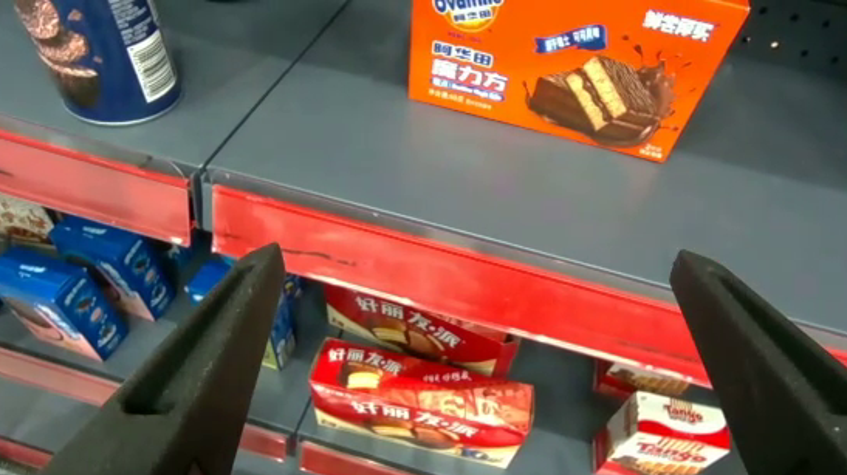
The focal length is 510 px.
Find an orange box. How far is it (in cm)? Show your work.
Pixel: (582, 70)
Edge pixels: (409, 80), (709, 80)
Apparent size = 709 - 409 = 300 px
True size: about 17.6 cm
Distance = focal length * true size / apparent size = 510 * 17.6 / 300 = 29.9 cm
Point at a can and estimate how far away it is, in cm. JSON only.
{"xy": [104, 56], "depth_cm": 27.1}
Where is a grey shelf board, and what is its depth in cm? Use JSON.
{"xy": [793, 194], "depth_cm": 33.6}
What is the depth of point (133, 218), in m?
0.306
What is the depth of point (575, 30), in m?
0.279
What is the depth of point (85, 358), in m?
0.625
